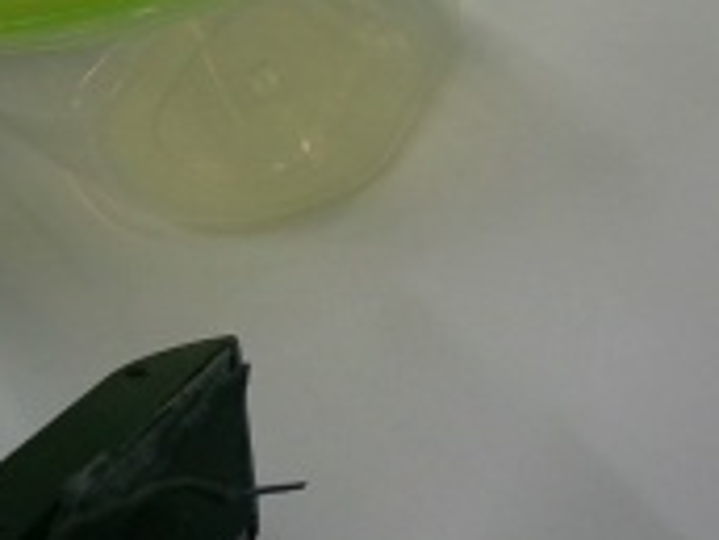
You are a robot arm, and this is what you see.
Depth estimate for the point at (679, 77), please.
16.1cm.
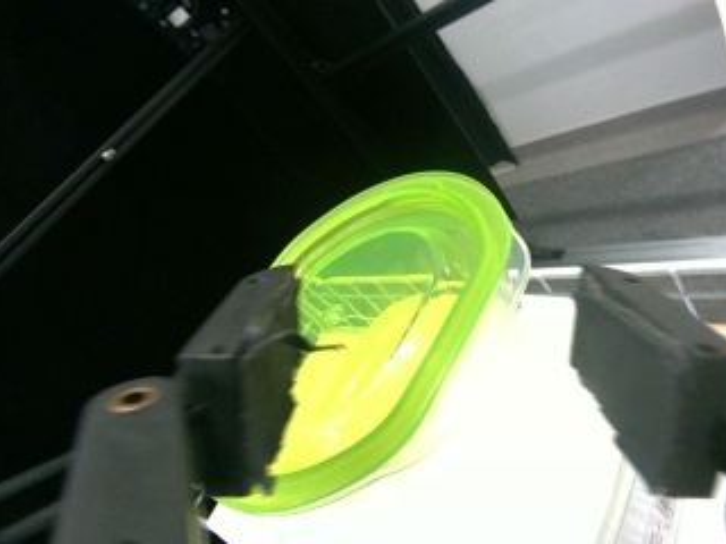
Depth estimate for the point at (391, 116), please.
127.8cm.
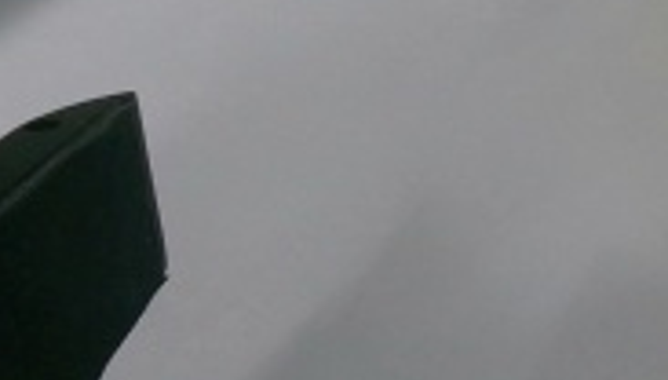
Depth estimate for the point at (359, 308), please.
13.1cm.
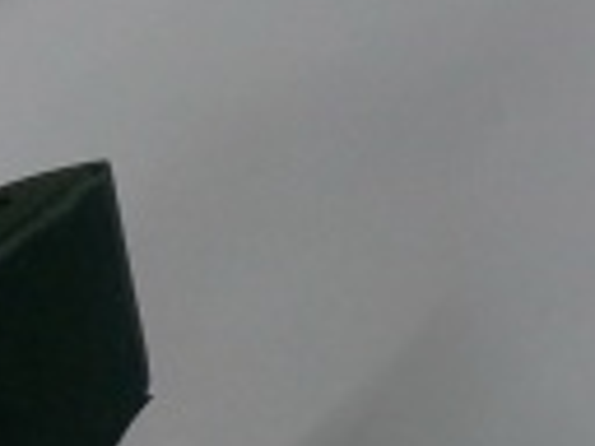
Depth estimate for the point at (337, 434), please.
12.9cm.
